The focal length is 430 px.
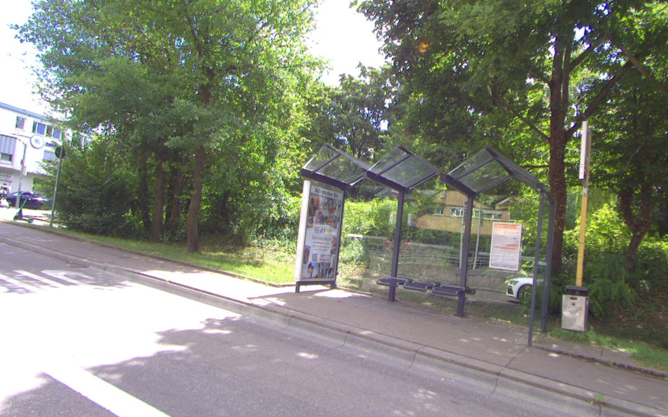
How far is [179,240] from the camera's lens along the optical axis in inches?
688

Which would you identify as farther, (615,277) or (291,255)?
(291,255)

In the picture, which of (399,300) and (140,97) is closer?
(399,300)

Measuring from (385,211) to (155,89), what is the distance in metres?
9.31

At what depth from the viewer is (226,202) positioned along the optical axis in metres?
19.6

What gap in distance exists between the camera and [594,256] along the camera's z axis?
39.0ft

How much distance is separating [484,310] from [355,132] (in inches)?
914

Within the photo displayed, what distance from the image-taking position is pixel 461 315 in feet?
26.3

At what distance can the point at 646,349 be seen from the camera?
247 inches

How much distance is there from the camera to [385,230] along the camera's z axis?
15.4 metres

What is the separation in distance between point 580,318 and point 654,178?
5206 millimetres

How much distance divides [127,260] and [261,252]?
234 inches

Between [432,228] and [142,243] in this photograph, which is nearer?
[432,228]

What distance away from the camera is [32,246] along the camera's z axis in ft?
36.8

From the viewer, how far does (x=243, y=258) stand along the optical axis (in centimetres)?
1473

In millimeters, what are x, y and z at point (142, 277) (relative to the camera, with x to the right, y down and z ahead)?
(-3634, 1284, 8422)

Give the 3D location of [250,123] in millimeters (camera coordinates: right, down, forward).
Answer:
(-2484, -2461, 13238)

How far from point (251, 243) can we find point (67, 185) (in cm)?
729

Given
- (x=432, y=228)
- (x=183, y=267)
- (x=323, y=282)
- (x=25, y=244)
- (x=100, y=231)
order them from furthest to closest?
(x=100, y=231), (x=432, y=228), (x=25, y=244), (x=183, y=267), (x=323, y=282)

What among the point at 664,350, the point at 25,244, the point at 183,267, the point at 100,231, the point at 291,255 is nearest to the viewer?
the point at 664,350

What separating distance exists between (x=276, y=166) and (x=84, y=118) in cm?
541

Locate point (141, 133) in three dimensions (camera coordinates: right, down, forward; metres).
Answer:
(-5.62, -2.09, 13.10)

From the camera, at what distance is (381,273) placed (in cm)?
1300
